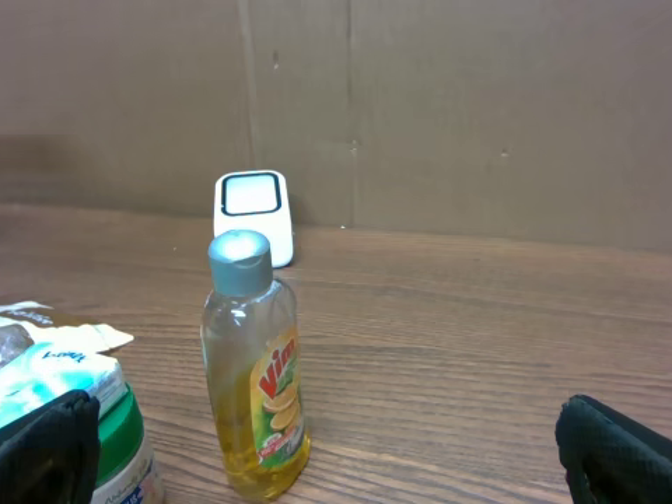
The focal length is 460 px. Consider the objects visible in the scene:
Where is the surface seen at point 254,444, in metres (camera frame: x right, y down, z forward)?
(-0.047, 0.110, 0.259)

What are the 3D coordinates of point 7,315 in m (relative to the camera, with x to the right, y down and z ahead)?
(-0.298, 0.058, 0.412)

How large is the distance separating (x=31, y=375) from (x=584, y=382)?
0.375 meters

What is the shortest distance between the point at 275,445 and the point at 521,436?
0.172 metres

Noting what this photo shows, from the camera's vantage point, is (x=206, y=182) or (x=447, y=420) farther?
(x=206, y=182)

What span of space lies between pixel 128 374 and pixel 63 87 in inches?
20.85

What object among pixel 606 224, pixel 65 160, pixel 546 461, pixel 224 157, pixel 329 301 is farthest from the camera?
pixel 65 160

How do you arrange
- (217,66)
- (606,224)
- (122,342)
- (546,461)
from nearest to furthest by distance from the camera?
1. (546,461)
2. (122,342)
3. (606,224)
4. (217,66)

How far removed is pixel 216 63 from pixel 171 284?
0.305 metres

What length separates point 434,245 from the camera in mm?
593

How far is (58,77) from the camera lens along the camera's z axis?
2.261 ft

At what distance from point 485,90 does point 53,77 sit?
2.075 feet

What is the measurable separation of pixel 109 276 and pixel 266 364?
0.388 metres

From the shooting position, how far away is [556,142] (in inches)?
21.02

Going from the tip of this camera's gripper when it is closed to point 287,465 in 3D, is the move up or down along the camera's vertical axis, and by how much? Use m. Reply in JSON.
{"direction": "down", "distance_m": 0.095}

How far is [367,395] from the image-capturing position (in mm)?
355

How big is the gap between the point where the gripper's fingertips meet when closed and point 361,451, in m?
0.236

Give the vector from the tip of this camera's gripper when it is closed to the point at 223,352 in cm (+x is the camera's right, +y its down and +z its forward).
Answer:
(-6.0, 1.8, 14.3)

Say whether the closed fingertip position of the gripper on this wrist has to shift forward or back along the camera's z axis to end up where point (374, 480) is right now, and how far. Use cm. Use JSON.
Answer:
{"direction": "forward", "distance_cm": 19.1}

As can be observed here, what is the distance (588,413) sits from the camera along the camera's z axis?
0.276ft

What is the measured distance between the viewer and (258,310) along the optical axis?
0.772 ft

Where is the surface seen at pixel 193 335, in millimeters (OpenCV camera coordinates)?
(-136, 80, 435)

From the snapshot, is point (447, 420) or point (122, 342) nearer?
point (447, 420)

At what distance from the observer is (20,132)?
75.3cm

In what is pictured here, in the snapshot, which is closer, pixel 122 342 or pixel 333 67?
pixel 122 342

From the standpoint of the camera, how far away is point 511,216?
0.586 metres

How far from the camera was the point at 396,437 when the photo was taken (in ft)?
1.041
